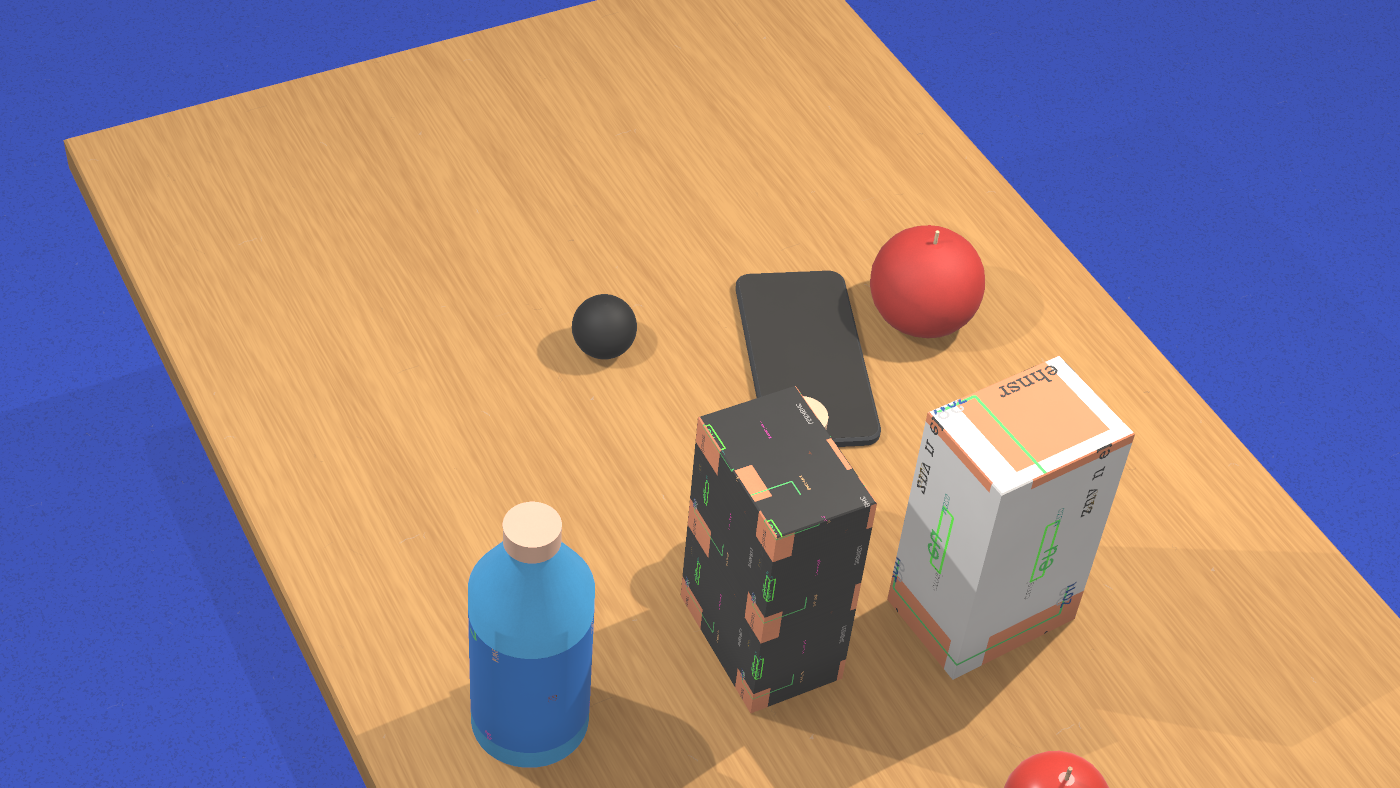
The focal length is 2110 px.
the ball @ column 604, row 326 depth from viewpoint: 1.36 m.
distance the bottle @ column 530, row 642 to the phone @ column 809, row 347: 0.38 m.
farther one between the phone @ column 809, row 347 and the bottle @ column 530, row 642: The phone.
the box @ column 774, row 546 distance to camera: 1.10 m.
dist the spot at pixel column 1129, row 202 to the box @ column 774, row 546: 1.93 m.
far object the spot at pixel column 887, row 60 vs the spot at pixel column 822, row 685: The spot at pixel column 887, row 60.
